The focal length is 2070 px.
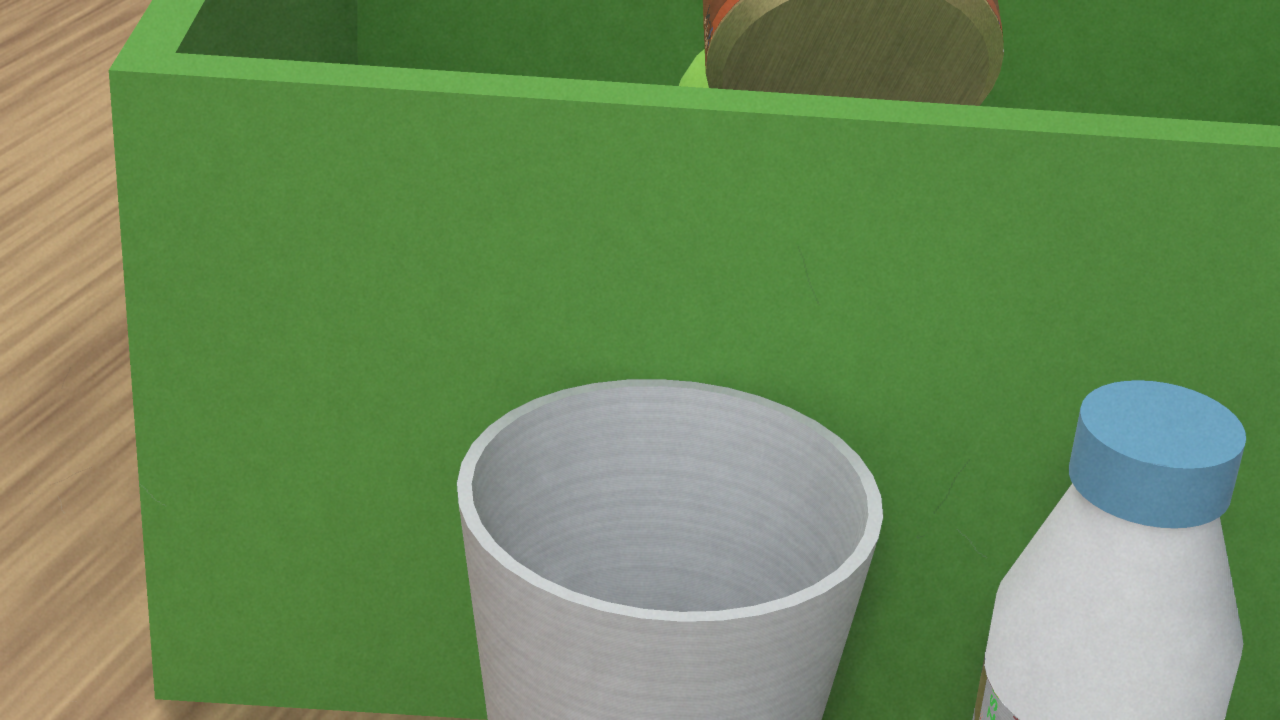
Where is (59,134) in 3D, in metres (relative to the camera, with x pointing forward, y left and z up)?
(0.799, 0.224, 0.087)

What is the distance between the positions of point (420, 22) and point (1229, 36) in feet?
0.937

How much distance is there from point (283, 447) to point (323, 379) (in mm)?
21

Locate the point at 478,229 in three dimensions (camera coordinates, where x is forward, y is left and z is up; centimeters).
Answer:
(45.1, 3.5, 2.8)

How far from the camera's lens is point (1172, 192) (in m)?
0.443

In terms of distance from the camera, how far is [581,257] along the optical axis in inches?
17.87

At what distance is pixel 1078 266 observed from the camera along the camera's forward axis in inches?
17.82

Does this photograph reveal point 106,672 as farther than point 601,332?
Yes

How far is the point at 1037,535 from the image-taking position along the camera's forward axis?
1.309 feet

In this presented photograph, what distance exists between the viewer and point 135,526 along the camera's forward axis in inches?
22.94

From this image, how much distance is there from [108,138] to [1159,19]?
39.5cm

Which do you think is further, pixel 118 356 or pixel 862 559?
pixel 118 356

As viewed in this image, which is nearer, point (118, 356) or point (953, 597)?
point (953, 597)

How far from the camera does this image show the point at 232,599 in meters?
0.504

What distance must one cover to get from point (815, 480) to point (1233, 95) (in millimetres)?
355

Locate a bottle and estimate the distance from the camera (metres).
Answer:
(1126, 571), 0.379 metres

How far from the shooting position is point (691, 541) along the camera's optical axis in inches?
18.91

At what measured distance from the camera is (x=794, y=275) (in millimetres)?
455
